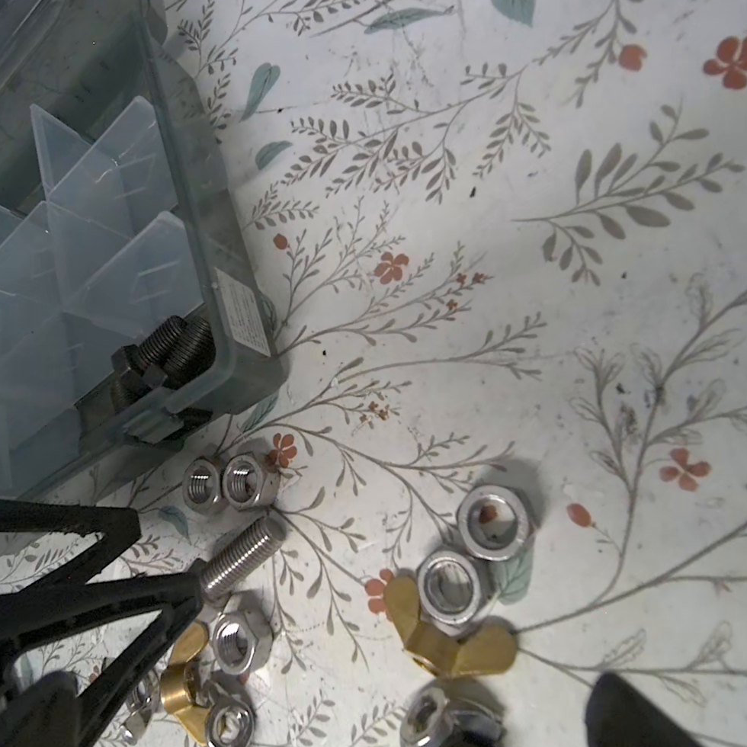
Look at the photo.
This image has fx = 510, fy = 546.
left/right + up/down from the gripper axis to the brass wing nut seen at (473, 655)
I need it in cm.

right by 4.9 centimetres and down by 6.0 centimetres

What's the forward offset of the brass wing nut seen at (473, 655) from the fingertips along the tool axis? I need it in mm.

57 millimetres

